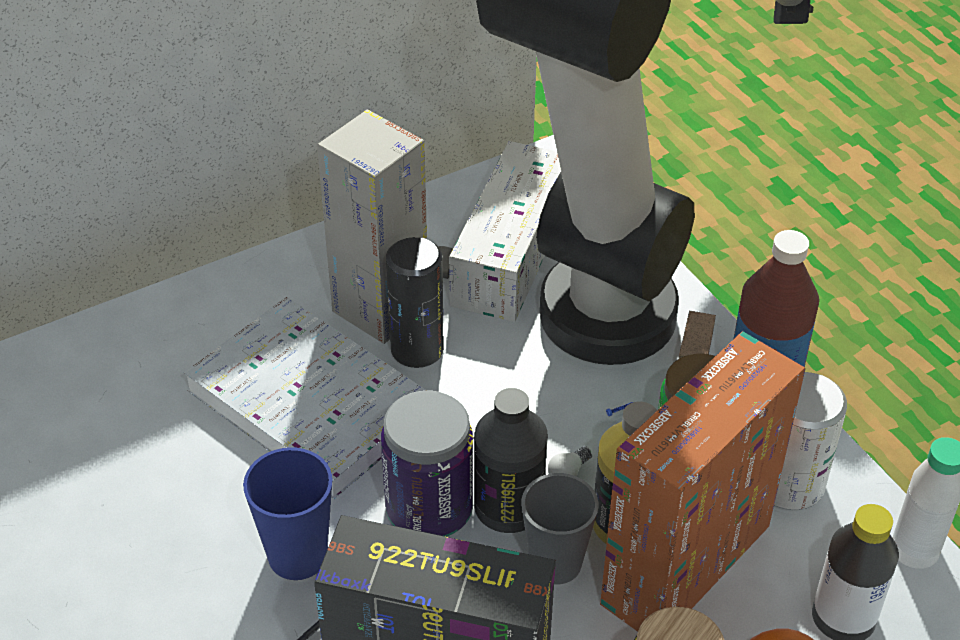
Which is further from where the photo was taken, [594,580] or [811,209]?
[811,209]

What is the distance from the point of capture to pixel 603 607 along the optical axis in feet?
4.38

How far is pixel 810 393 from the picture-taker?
52.98 inches

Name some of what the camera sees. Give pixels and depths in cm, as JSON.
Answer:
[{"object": "box", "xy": [699, 481], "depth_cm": 117.7}, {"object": "bottle", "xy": [507, 459], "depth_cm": 131.8}]

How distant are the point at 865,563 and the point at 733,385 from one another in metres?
0.18

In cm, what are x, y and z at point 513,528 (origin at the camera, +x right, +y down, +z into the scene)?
(3.0, 18.7, 138.5)

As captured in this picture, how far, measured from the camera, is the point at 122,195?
160.1cm

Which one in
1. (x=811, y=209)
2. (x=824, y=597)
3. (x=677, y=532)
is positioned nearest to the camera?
(x=677, y=532)

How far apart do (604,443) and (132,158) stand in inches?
23.34

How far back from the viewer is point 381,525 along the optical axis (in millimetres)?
1133

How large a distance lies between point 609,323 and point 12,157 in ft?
1.98

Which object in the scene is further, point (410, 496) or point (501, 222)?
point (501, 222)

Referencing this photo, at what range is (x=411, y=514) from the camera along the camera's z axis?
135.5cm

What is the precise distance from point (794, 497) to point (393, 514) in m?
0.36

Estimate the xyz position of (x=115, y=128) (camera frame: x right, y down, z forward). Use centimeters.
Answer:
(-36.4, -19.1, 154.3)

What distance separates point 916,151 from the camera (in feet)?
9.55

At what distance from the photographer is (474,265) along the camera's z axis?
1535mm

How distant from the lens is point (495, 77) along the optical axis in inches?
69.77
